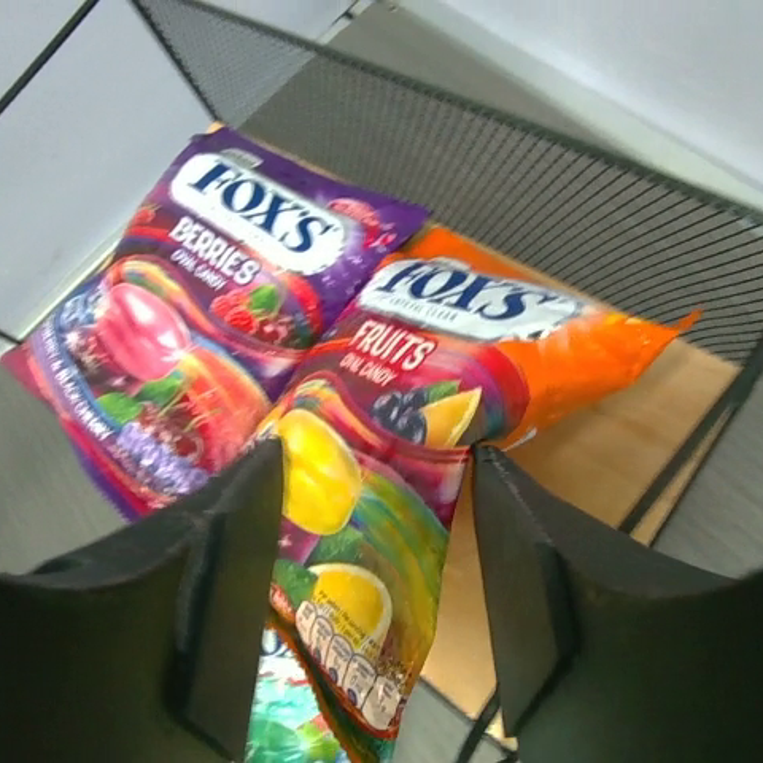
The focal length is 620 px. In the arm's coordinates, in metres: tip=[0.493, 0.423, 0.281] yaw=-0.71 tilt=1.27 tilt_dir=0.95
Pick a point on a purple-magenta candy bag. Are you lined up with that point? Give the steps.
Purple-magenta candy bag: at (161, 361)
Going straight down, the gripper lands at: (498, 563)
Error right in the image ≈ -0.109 m
Error up in the image ≈ 0.062 m
Image right, in the arm's axes = (cos(yaw), sin(yaw)) = (cos(-0.71), sin(-0.71)) = (0.758, -0.652)
Image up, in the arm's axes = (-sin(yaw), cos(yaw)) = (0.652, 0.758)
Move = error right × image right + error up × image up = -0.109 × (0.758, -0.652) + 0.062 × (0.652, 0.758) = (-0.042, 0.118) m
New position = tip + move = (0.493, 0.423) + (-0.042, 0.118) = (0.451, 0.541) m
Distance to move = √((-0.042)² + 0.118²) = 0.125 m
Lined up (within 0.02 m)? 0.125 ≥ 0.02, so no
